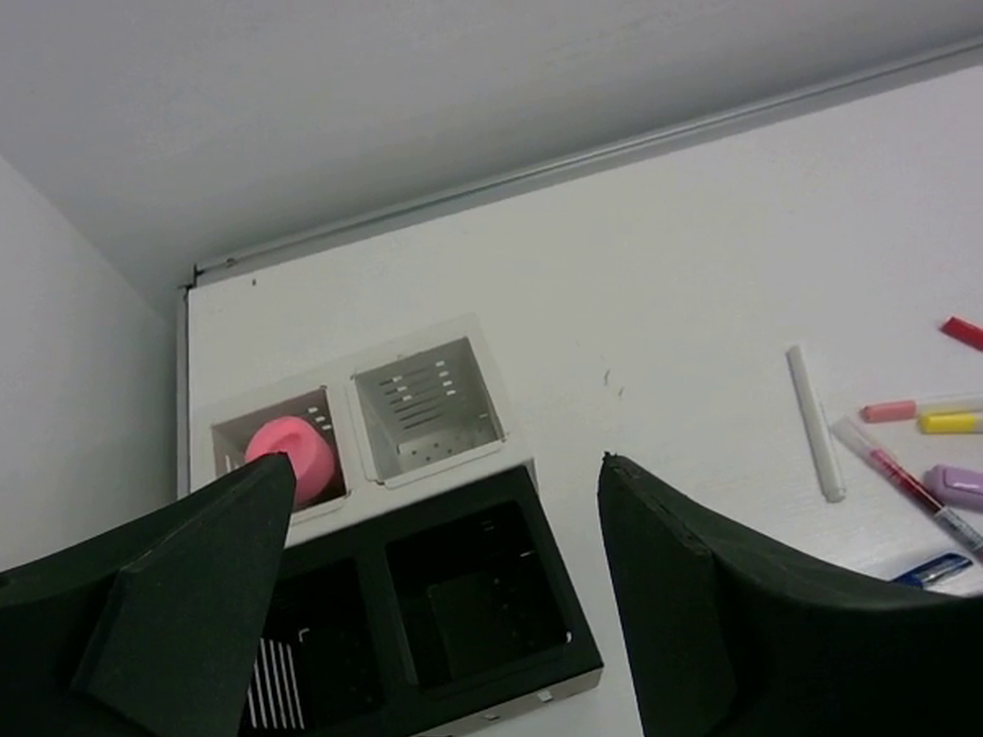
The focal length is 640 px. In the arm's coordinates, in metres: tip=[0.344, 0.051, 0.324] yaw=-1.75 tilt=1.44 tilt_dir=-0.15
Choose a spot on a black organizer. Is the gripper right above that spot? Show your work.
Black organizer: at (567, 658)
Spot straight below the gripper: (546, 675)
Offset right in the image ≈ 0.019 m
Offset up in the image ≈ -0.012 m, ignoring height (the point only appears above the landing spot because of the viewpoint)
Image right, in the arm's axes = (cos(yaw), sin(yaw)) = (cos(-1.75), sin(-1.75)) = (-0.178, -0.984)
Image up, in the arm's axes = (-sin(yaw), cos(yaw)) = (0.984, -0.178)
Move = offset right × image right + offset up × image up = 0.019 × (-0.178, -0.984) + (-0.012) × (0.984, -0.178) = (-0.015, -0.017) m
Goal = tip + move = (0.344, 0.051) + (-0.015, -0.017) = (0.329, 0.034) m
Length of the move = √((-0.015)² + (-0.017)²) = 0.023 m
Lined up (within 0.02 m)? 0.023 ≥ 0.02, so no
